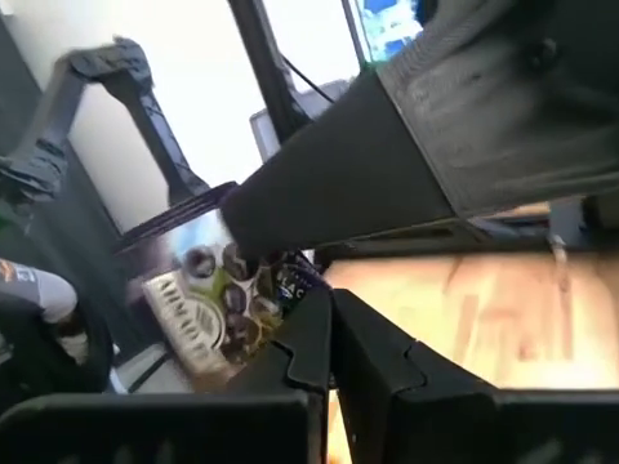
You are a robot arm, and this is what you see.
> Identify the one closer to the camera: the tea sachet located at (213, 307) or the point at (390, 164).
the point at (390, 164)
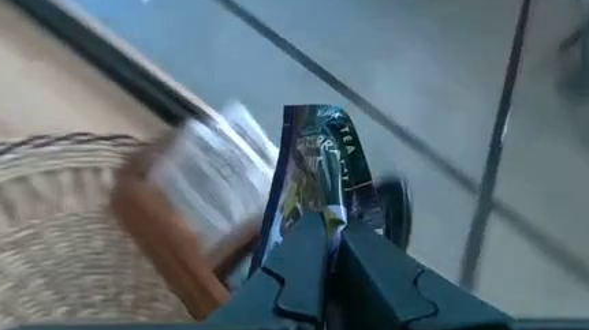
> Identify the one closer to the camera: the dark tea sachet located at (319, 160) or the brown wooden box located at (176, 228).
the dark tea sachet
